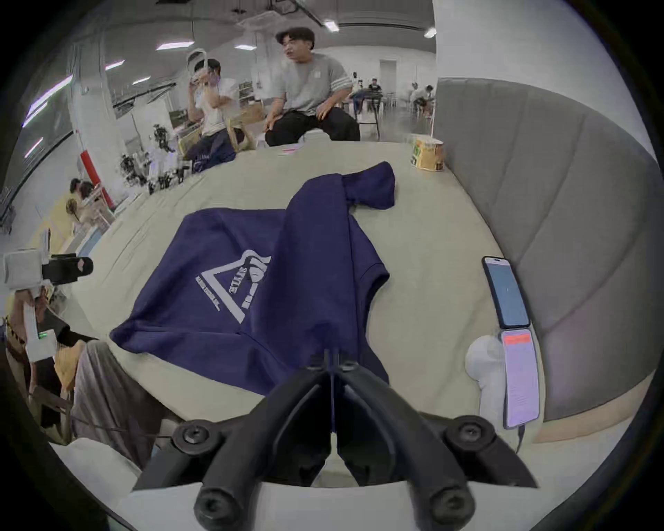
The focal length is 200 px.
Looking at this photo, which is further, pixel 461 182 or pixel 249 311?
pixel 461 182

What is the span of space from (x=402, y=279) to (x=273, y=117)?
132.1cm

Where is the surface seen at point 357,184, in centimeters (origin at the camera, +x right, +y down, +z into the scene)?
(6.5, -20.6, 46.6)

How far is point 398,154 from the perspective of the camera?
714 millimetres

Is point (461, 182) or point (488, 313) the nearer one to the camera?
point (488, 313)

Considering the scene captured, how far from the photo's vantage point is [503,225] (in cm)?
33.0

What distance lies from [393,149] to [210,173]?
883mm

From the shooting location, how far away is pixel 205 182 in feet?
2.345

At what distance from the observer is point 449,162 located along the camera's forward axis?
600 millimetres

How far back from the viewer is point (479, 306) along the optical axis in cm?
27.0

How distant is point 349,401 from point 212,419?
26.8 centimetres

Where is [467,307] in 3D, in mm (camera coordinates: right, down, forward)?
(223, 69, 272)

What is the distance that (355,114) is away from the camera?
2.380 metres

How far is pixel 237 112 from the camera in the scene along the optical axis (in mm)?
1029

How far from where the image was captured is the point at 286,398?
59 millimetres

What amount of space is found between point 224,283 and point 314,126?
129.8 cm

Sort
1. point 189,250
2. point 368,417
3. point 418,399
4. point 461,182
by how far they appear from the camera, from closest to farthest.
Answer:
1. point 368,417
2. point 418,399
3. point 189,250
4. point 461,182

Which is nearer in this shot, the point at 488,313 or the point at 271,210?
the point at 488,313

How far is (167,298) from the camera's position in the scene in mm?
323

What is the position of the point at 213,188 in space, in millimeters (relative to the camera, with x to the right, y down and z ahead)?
(-467, -305, 645)

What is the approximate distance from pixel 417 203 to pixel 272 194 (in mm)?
406

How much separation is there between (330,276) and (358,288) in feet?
0.151

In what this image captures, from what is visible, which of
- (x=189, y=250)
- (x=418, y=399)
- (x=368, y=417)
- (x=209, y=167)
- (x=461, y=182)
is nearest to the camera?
(x=368, y=417)
